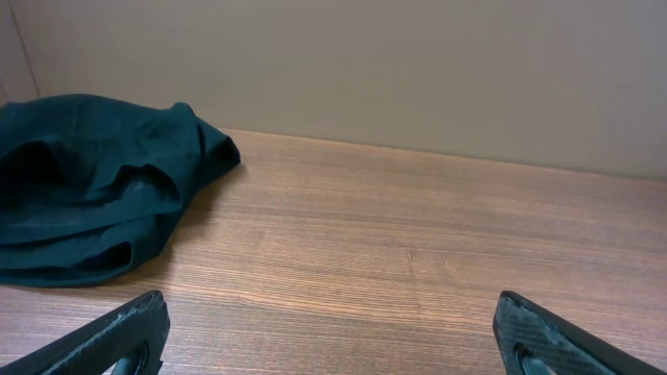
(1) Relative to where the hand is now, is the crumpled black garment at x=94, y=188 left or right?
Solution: Left.
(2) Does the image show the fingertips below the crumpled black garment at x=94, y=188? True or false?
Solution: True.
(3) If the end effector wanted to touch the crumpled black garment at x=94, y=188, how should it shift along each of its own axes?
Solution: 0.255 metres to the left / 0.085 metres down / 0.249 metres forward.
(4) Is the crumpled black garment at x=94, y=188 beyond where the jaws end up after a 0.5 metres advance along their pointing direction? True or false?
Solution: False.
